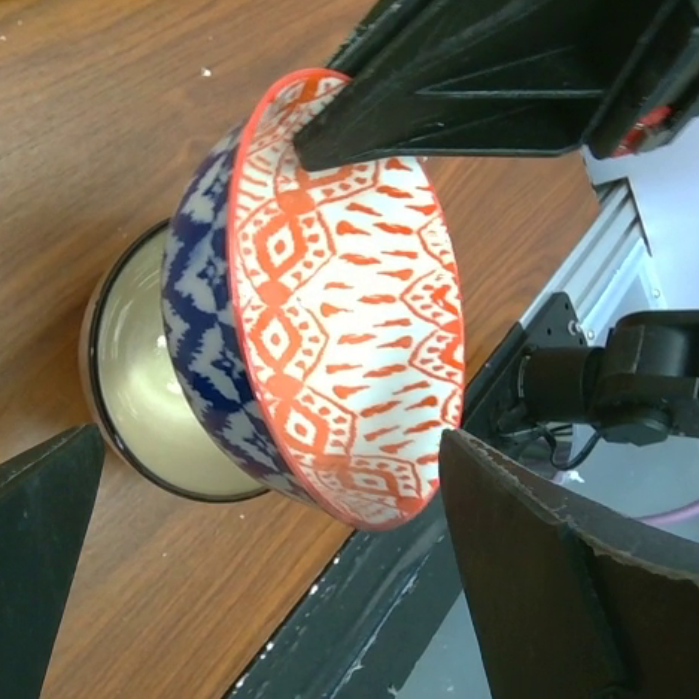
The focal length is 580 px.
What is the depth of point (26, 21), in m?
0.268
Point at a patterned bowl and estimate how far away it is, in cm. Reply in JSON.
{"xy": [312, 312], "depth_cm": 20.1}
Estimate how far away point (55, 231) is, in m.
0.274
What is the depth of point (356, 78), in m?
0.146
